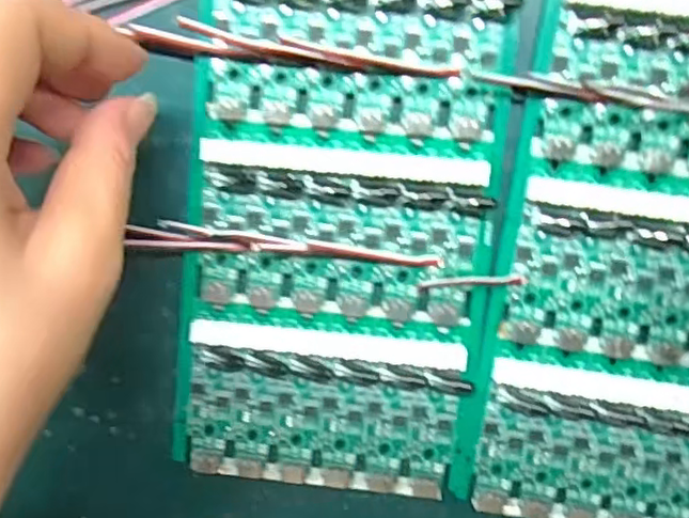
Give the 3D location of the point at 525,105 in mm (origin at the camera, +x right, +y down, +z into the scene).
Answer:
(60, -51, 228)

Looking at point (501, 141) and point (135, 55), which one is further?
point (501, 141)

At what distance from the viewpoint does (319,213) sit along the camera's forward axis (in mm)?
232

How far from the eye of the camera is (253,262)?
9.27 inches

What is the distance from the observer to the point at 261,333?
235mm

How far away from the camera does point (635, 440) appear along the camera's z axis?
9.37 inches

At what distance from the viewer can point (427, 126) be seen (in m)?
0.227

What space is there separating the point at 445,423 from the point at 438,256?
60 millimetres

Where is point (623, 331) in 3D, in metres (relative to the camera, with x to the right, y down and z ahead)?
(0.097, 0.025, 0.234)

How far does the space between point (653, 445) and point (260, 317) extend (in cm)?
14.7

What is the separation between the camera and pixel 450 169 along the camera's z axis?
0.227 m

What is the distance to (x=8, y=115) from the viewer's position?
15.2 centimetres

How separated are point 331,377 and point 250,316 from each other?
0.036 metres

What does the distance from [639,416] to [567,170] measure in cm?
8.8

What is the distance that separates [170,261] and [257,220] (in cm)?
3.6

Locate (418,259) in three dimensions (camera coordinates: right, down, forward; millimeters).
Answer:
(25, 0, 233)

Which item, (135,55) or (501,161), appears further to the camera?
(501,161)

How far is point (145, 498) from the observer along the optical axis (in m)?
0.248

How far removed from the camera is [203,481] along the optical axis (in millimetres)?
245

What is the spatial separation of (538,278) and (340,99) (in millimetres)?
92
